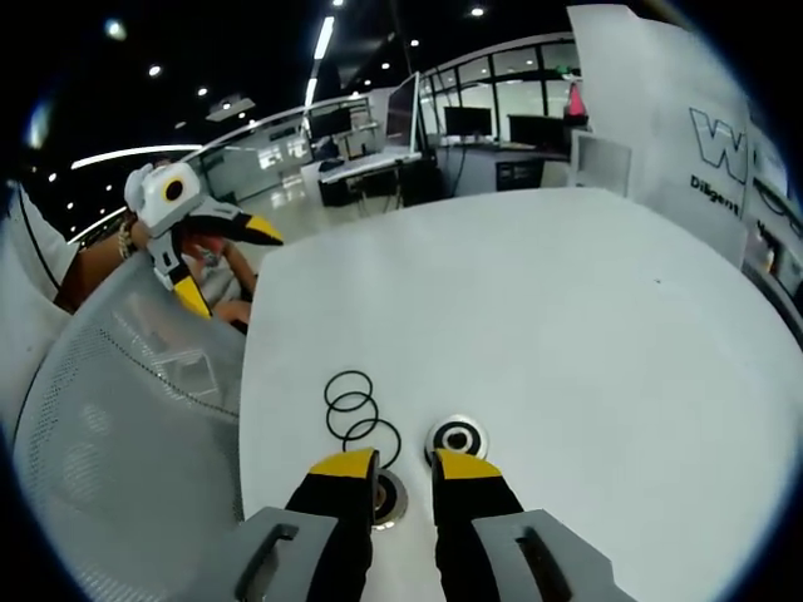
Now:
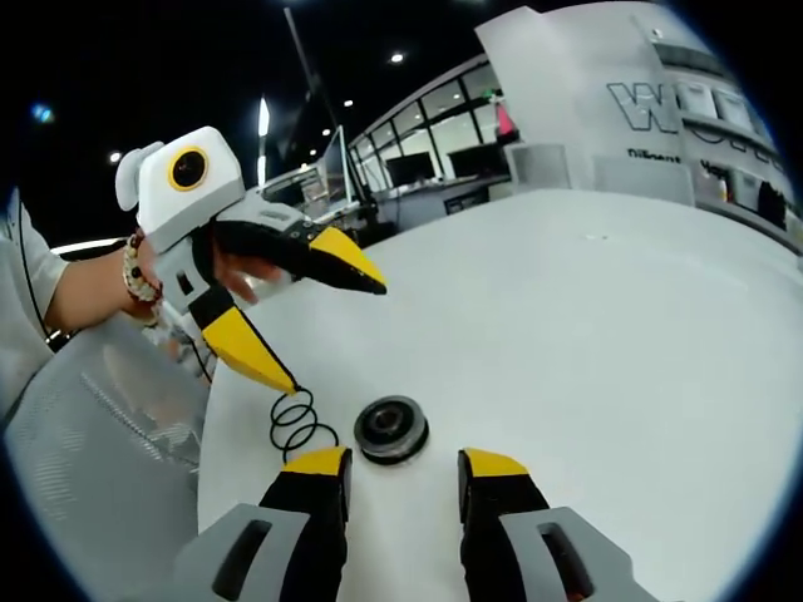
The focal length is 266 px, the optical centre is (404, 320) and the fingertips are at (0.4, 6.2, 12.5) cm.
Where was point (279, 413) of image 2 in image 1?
[335, 396]
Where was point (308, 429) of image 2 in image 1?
[369, 423]
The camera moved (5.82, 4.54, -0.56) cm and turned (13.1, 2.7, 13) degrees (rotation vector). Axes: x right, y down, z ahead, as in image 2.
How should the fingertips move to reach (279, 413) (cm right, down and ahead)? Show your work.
Match in image 1: (335, 396)
Lens distortion: too large to triangulate
Depth by eye ≈ 19.9 cm
Right of the camera ≈ -10.7 cm
Down from the camera ≈ 7.9 cm
Offset = (right, down, depth) - fingertips = (-10.7, 7.9, 19.9) - (0.4, 6.2, 12.5) = (-11.1, 1.7, 7.4) cm
Between the fingers? no
